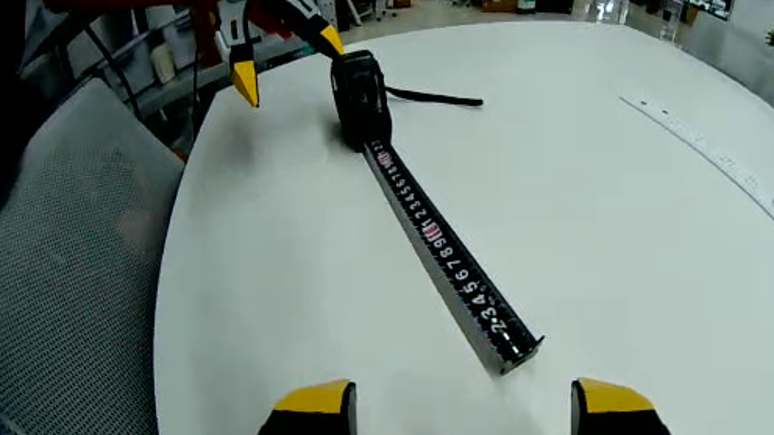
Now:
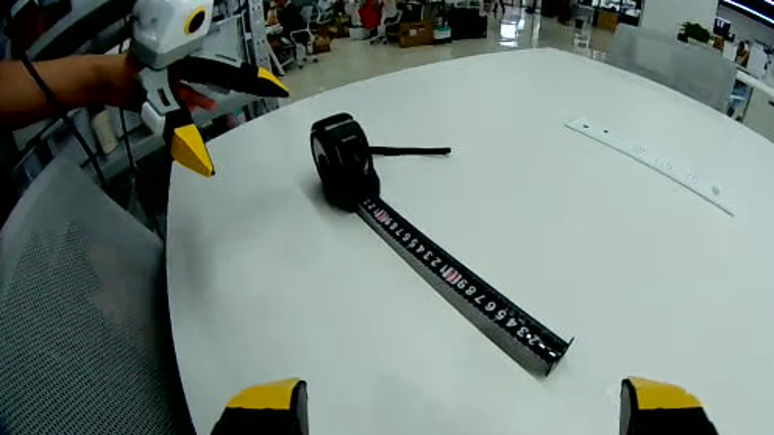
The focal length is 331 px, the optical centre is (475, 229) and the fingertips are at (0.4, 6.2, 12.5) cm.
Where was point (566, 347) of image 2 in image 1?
[533, 346]
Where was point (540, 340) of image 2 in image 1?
[506, 329]
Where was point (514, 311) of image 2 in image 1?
[486, 286]
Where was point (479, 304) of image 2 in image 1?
[450, 270]
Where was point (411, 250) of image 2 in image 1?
[400, 197]
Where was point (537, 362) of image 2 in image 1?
[494, 356]
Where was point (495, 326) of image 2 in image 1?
[458, 299]
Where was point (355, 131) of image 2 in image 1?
[369, 68]
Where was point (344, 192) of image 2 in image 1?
[353, 130]
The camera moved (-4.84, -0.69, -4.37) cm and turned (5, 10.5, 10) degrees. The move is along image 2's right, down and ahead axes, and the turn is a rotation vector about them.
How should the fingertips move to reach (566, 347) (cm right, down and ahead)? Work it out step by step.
Same point in image 1: (533, 346)
Lens distortion: small
Without the rotation = (533, 346) rotated by (-5, -10.5, -10) degrees = (495, 370)
Shift in x = 495 - 566 = -71 px
Pixels from centre = 495 - 475 = 20 px
Depth = (focal length × move right - pixels from centre × move ahead) / shift = (331 × (-4.84) - 20 × (-4.37)) / (-71) = (-1602.04 - (-87.4)) / (-71) = -1514.64 / (-71) = 21.3 cm
Right of the camera ≈ 6.3 cm
Down from the camera ≈ 8.2 cm
From the fingertips = (right, down, depth) - fingertips = (6.3, 8.2, 21.3) - (0.4, 6.2, 12.5) = (5.9, 2.0, 8.8) cm
Would the fingertips close on that exact spot? no
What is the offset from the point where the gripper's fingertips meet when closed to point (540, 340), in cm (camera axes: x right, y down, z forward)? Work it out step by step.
Same point in image 1: (506, 329)
Lens distortion: small
Without the rotation = (506, 329) rotated by (-5, -10.5, -10) degrees = (465, 359)
Shift in x = 465 - 540 = -75 px
Pixels from centre = 465 - 475 = -10 px
Depth = (focal length × move right - pixels from centre × move ahead) / shift = (331 × (-4.84) - (-10) × (-4.37)) / (-75) = (-1602.04 - 43.7) / (-75) = -1645.74 / (-75) = 21.9 cm
Right of the camera ≈ 4.5 cm
Down from the camera ≈ 7.8 cm
From the fingertips = (right, down, depth) - fingertips = (4.5, 7.8, 21.9) - (0.4, 6.2, 12.5) = (4.1, 1.6, 9.4) cm
Would the fingertips close on that exact spot? no
